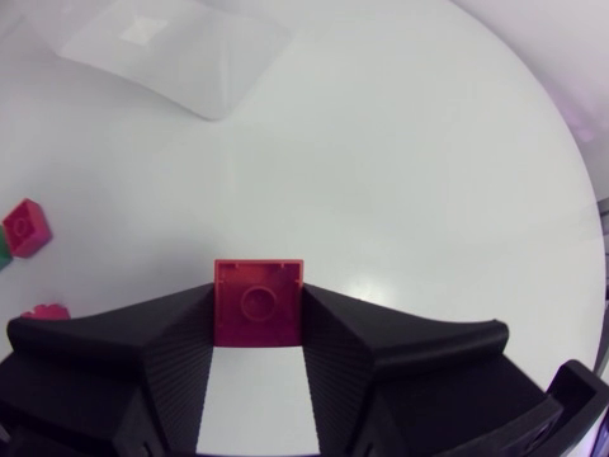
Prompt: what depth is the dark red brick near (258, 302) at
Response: About 10 cm

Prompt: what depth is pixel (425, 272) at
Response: About 21 cm

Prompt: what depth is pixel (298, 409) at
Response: About 17 cm

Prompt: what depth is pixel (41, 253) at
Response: About 15 cm

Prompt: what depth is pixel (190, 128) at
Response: About 19 cm

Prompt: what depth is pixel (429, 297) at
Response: About 21 cm

